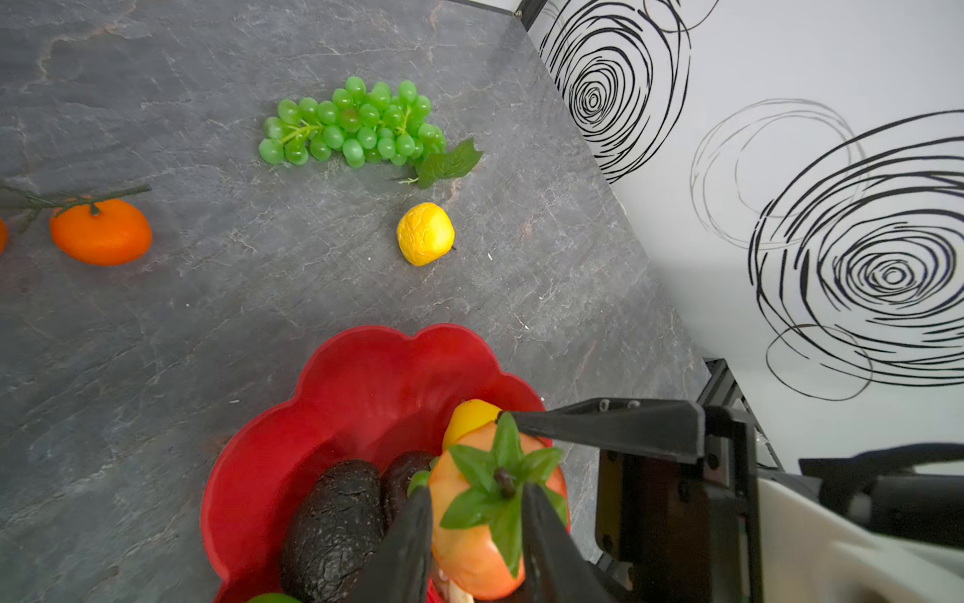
Prompt: Which way should the gripper drift, right or left, to steer clear of the dark avocado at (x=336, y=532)?
(a) left
(b) right
Response: (b) right

Prompt: If someone viewed this photo upside down, would the dark avocado look higher than the lemon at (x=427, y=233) to them?
(a) yes
(b) no
Response: (a) yes

Prompt: If air were blown at the dark avocado from the outside inward toward the photo's middle, which way would the dark avocado be pushed, right or left?
(a) left
(b) right
Response: (b) right

